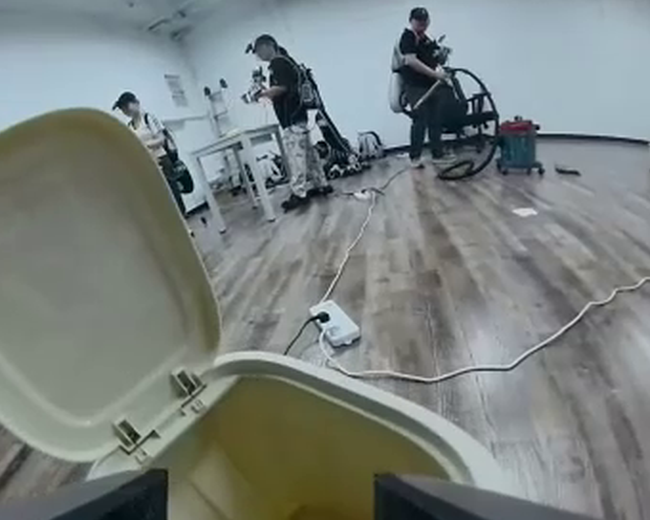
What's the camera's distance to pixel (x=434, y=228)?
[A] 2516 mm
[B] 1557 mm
B
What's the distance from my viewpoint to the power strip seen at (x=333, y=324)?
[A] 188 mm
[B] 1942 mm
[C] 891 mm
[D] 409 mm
C
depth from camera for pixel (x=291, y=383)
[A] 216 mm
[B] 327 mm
A
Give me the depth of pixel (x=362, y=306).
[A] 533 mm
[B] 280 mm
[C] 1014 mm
C
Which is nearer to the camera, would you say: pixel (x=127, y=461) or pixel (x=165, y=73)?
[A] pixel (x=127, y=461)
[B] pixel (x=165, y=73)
A
